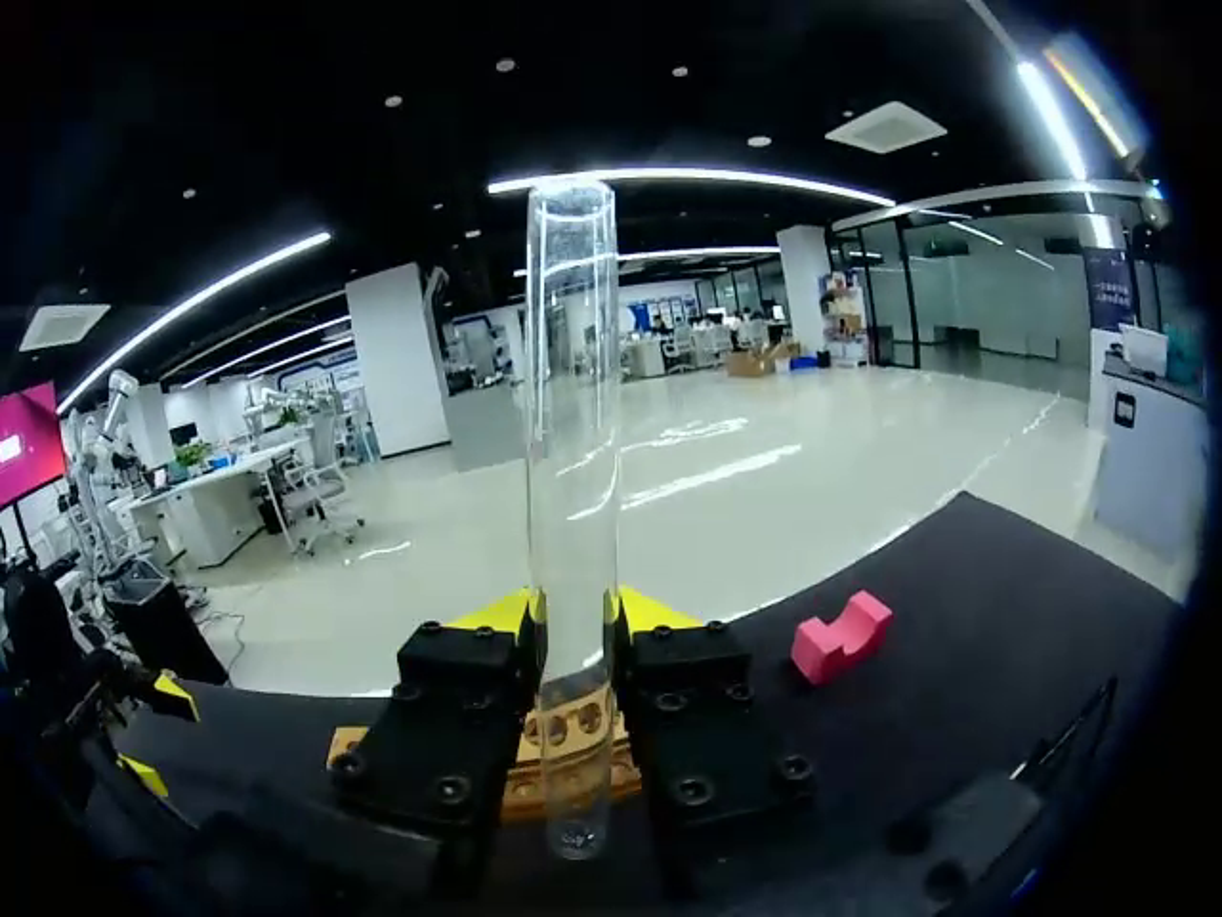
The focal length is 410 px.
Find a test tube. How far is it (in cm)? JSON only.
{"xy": [569, 234], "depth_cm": 8.6}
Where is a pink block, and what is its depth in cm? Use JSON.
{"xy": [825, 650], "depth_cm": 23.0}
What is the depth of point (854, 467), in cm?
236.7
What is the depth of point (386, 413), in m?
4.65
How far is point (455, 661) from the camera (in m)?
0.07
